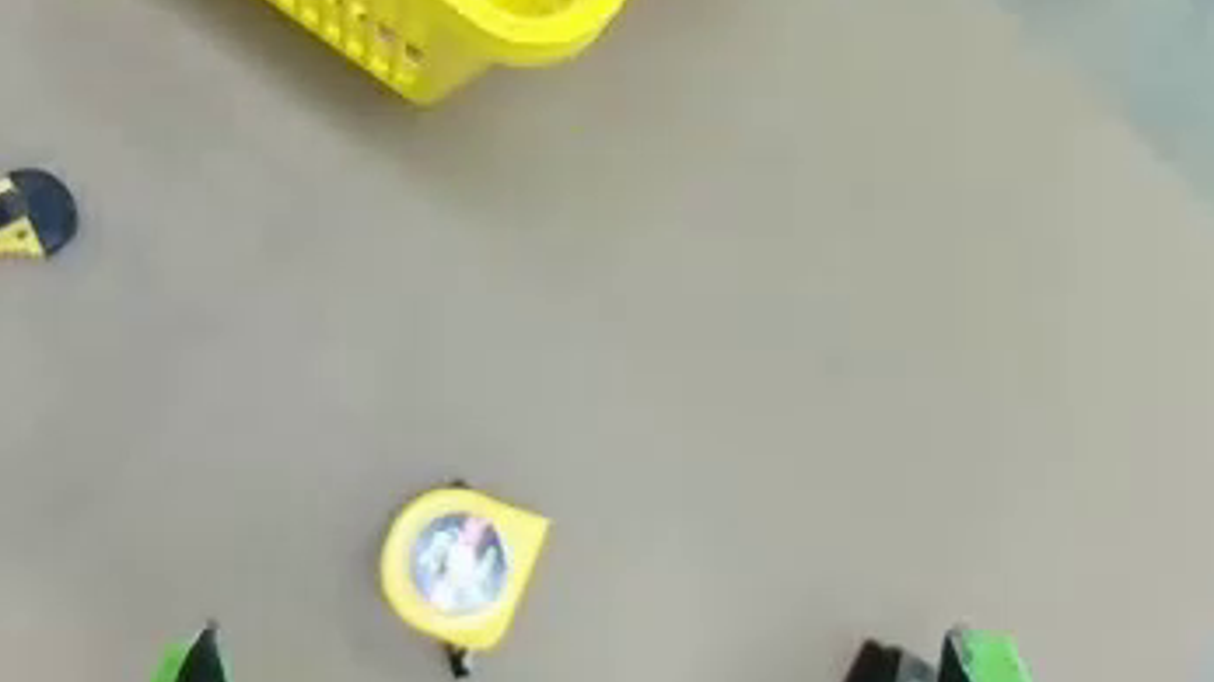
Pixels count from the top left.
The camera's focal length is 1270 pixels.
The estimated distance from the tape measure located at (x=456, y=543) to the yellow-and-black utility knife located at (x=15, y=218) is 21.7 cm.
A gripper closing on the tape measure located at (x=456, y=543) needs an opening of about 5.6 cm.
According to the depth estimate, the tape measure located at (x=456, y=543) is 48.6 cm from the camera.
